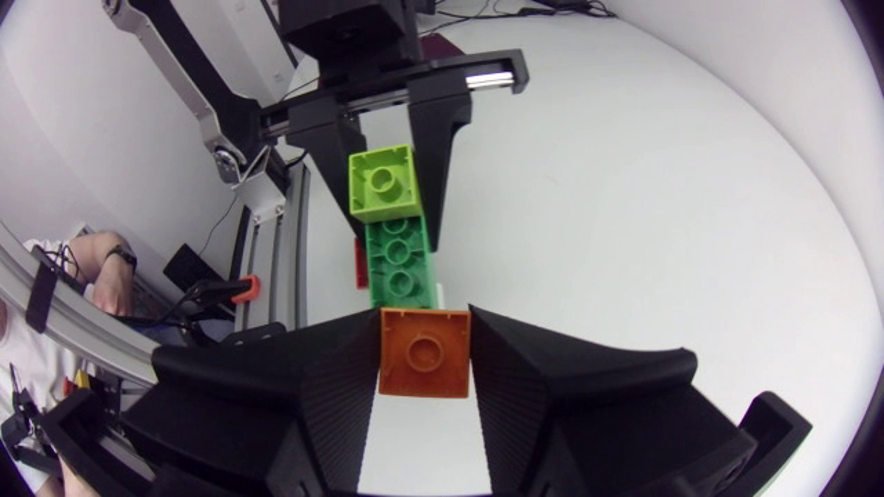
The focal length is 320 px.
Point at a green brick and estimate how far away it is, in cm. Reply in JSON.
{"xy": [384, 198], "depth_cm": 14.8}
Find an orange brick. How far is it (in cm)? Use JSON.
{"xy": [424, 333], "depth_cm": 10.7}
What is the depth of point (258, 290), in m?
0.308
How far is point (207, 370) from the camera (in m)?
0.036
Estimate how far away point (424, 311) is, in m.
0.108
